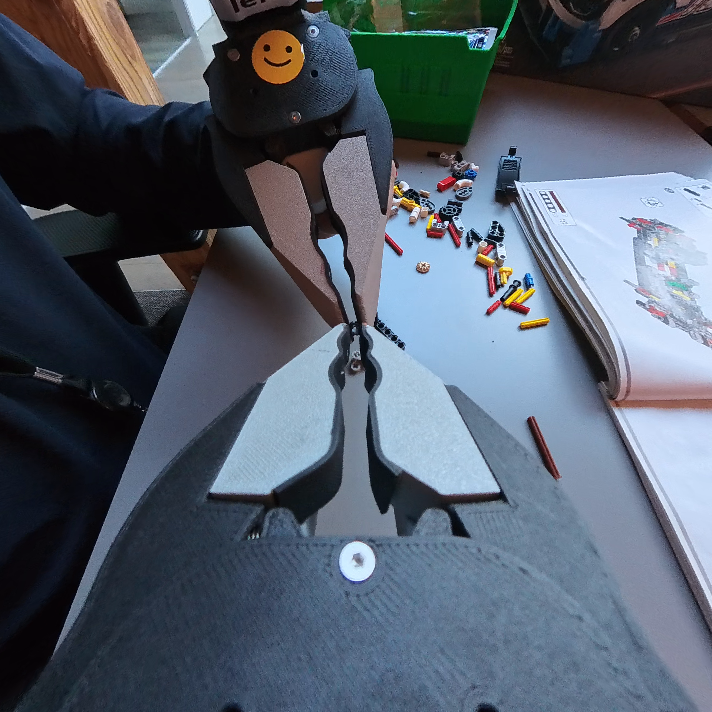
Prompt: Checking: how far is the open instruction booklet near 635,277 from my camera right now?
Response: 24.4 cm or so.

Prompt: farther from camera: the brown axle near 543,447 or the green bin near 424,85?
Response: The green bin is more distant.

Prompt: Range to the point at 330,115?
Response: Maybe 14.7 cm.

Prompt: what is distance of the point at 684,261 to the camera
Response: Maybe 25.4 cm.

